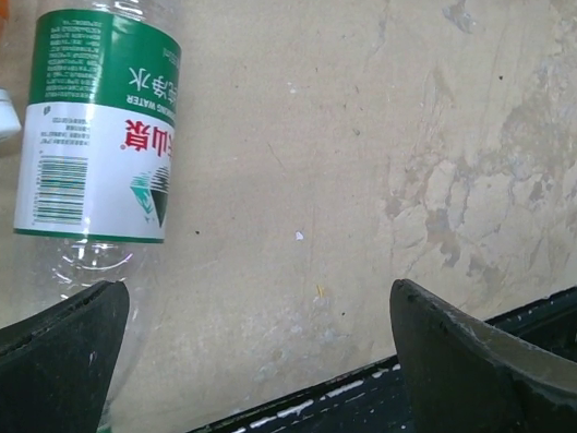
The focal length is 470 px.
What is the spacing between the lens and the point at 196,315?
10.46 inches

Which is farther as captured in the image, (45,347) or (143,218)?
(143,218)

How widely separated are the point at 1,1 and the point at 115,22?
0.146 ft

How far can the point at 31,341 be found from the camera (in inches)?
3.60

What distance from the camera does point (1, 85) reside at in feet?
0.72

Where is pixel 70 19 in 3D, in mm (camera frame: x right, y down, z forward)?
(-87, -79, 185)

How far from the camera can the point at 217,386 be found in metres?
0.27

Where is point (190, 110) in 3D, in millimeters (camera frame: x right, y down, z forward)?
(-56, -60, 265)

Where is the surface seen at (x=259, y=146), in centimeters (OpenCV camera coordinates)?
(-1.8, -4.3, 28.6)

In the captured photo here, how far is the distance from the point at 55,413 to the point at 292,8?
271mm

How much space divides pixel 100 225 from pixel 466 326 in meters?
0.14

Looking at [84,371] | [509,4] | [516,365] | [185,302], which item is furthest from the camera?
[509,4]

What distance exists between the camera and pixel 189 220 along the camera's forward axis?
0.26 m

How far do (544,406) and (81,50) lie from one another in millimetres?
191

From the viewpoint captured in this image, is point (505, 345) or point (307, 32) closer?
point (505, 345)

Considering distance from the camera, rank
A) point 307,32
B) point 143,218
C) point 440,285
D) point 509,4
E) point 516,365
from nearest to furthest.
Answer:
1. point 516,365
2. point 143,218
3. point 307,32
4. point 440,285
5. point 509,4

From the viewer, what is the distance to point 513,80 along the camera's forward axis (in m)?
0.41

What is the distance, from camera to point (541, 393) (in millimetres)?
66

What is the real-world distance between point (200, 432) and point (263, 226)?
124mm

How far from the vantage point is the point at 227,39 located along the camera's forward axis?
0.28 metres

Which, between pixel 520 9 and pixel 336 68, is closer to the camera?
pixel 336 68

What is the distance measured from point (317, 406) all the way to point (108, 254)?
7.16 inches

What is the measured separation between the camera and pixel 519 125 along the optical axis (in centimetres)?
41.0
